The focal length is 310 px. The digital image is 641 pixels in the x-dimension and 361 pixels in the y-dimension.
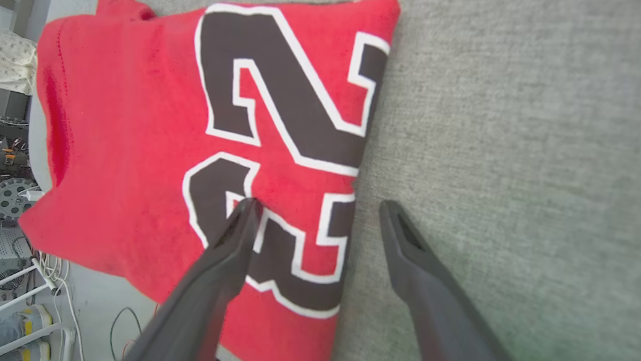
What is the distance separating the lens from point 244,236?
0.088 m

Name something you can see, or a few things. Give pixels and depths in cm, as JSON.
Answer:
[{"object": "T-shirt", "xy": [128, 143], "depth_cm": 14.5}]

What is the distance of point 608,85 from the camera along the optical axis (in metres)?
0.073

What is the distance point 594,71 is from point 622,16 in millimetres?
14

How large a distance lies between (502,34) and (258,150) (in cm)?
8.1

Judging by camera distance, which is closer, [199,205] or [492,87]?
[492,87]

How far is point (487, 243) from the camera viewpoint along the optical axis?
8.8 centimetres

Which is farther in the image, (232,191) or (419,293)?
(232,191)

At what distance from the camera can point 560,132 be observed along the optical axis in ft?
0.257

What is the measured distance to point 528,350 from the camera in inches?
3.27

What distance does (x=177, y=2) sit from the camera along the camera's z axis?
176 millimetres

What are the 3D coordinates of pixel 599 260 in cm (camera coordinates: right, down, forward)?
(6.8, 2.0, 7.5)

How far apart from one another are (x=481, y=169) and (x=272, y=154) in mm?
64

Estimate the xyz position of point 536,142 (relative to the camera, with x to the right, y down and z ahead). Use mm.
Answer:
(57, -10, 81)

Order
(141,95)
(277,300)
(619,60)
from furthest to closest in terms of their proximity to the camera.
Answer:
(141,95)
(277,300)
(619,60)

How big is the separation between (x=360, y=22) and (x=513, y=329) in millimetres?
97

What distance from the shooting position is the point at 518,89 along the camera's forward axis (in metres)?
0.083

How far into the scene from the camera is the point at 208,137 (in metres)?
0.118
